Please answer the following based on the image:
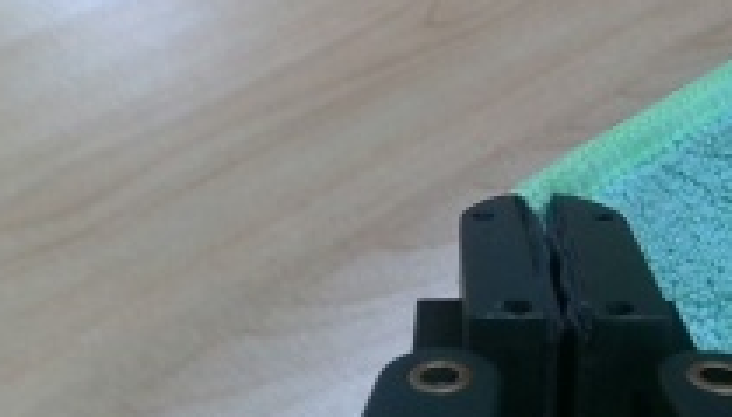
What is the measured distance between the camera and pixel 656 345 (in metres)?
0.076

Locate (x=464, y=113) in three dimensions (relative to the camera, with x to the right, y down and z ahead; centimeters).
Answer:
(2.6, -2.4, 19.7)

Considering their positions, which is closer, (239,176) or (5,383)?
(5,383)

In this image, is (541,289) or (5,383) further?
(5,383)

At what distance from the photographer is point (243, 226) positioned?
177 mm

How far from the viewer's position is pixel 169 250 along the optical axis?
0.568ft

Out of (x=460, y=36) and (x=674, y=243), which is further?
(x=460, y=36)

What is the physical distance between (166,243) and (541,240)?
0.331ft

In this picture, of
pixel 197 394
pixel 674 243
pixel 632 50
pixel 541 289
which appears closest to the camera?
pixel 541 289

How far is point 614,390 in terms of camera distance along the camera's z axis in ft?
0.252

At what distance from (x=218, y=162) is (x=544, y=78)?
88 millimetres

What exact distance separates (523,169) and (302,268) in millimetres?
60

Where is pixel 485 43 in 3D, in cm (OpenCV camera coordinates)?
(3.3, -4.5, 21.1)

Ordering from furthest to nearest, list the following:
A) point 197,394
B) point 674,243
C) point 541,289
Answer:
point 197,394
point 674,243
point 541,289

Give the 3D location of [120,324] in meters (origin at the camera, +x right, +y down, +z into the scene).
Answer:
(-0.050, 0.024, 0.163)

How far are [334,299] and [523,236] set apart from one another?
0.076m

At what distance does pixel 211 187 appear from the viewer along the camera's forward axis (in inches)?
7.19

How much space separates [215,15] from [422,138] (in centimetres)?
6.6

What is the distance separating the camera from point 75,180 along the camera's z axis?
0.183 meters

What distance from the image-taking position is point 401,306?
0.545ft

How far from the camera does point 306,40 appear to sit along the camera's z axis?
210 mm

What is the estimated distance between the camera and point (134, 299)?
16.7cm

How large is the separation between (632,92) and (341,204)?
0.087m
